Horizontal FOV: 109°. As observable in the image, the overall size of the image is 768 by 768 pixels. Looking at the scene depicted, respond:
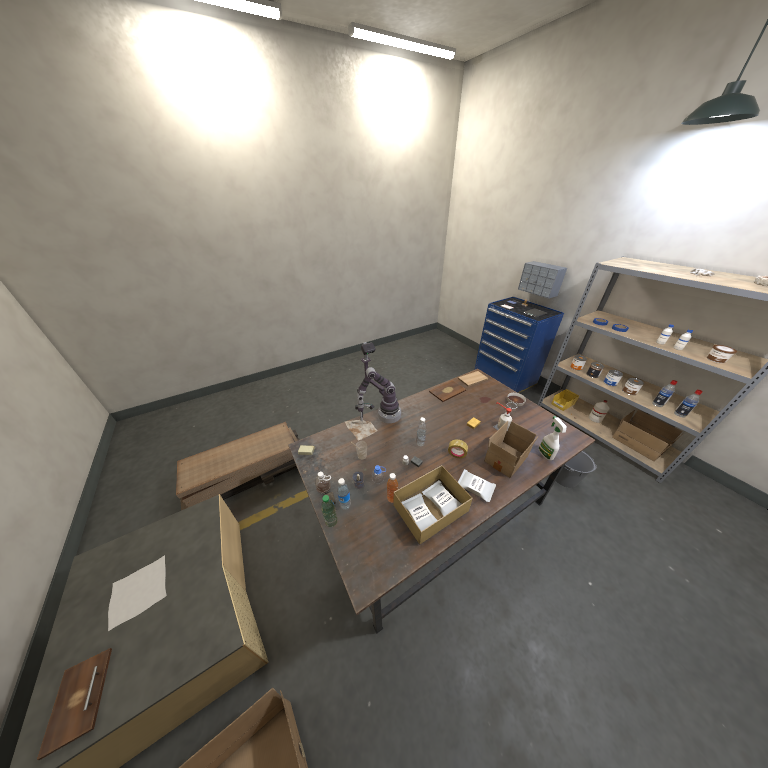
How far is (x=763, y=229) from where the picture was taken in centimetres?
180.8

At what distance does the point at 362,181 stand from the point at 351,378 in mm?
2390

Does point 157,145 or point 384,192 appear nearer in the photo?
point 157,145

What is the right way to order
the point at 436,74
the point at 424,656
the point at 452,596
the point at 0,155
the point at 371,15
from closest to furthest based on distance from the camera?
1. the point at 424,656
2. the point at 452,596
3. the point at 0,155
4. the point at 371,15
5. the point at 436,74

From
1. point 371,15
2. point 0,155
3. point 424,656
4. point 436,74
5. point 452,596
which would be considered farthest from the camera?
point 436,74

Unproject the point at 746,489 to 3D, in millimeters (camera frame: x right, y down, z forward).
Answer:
(2994, 871, 2242)

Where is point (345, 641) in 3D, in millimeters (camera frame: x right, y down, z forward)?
(-224, 1500, 1581)

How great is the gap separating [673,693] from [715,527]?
1.330m

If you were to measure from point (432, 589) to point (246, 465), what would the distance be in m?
1.658

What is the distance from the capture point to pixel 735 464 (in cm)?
226.0

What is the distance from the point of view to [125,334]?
109.80 inches

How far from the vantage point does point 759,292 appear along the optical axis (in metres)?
1.633

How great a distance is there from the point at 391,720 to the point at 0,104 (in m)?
4.463

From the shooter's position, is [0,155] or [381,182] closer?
[0,155]

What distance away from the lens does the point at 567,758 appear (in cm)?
124.8

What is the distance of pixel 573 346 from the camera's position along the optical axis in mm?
3075

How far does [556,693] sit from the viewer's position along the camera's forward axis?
1407 millimetres

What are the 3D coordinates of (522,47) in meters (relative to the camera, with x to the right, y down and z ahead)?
(1.339, -3.252, 2.624)

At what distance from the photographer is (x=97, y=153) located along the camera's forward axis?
2.144 m

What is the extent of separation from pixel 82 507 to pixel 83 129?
2934 millimetres

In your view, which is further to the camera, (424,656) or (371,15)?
(371,15)

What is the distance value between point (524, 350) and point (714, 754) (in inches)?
110.11

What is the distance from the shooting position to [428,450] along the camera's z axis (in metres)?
1.726
